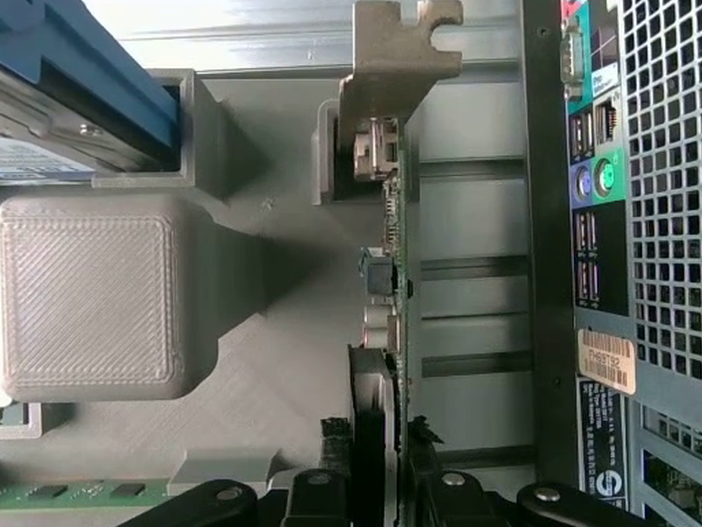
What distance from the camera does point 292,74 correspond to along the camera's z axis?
219mm

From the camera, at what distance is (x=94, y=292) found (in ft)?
0.237

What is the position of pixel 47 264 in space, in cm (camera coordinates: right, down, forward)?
(-4.1, 0.0, 7.2)

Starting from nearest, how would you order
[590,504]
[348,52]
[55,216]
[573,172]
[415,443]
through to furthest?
[55,216] < [590,504] < [415,443] < [573,172] < [348,52]

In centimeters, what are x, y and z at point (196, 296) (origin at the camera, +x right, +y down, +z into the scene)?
(-2.2, 0.5, 7.7)

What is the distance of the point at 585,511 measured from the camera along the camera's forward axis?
0.092 metres

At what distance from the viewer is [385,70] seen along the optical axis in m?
0.095

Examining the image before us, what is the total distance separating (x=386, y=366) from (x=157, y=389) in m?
0.084

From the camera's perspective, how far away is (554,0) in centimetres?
20.2

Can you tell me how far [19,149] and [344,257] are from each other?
11.6 cm

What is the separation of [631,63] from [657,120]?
2.3cm

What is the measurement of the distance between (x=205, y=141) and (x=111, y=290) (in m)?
0.122

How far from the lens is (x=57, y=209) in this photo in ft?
0.238

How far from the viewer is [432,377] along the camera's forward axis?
221mm

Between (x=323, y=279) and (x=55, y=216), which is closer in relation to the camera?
(x=55, y=216)

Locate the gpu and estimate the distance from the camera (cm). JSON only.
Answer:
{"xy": [387, 350], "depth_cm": 15.2}

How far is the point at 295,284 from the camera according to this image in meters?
0.215

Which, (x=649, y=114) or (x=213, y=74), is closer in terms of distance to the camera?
(x=649, y=114)
